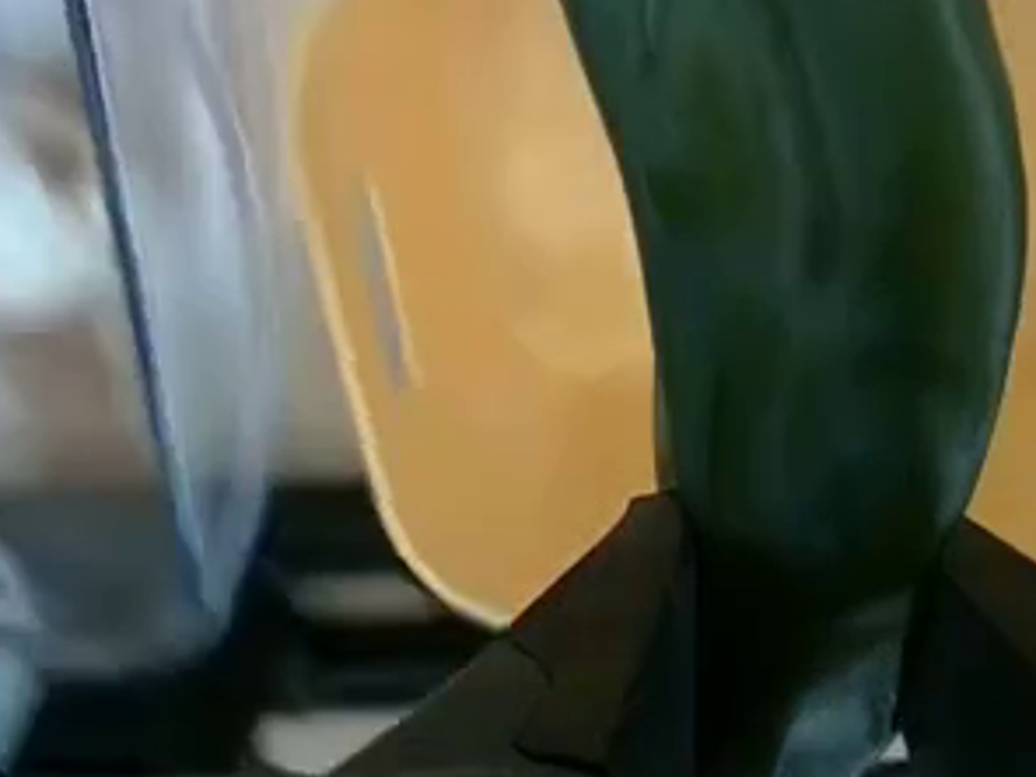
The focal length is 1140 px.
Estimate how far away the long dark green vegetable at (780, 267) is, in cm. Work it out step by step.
Real size ≈ 3.0 cm
Endpoints: (647, 290), (1023, 226)
Size in pixels = √((1023 − 647)² + (290 − 226)²) = 381 px
Distance = focal length × real size ÷ size in pixels = 1140 × 3.0 ÷ 381 = 9.0 cm
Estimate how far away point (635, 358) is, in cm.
28.3
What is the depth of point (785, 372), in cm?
8.9
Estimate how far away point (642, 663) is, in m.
0.072
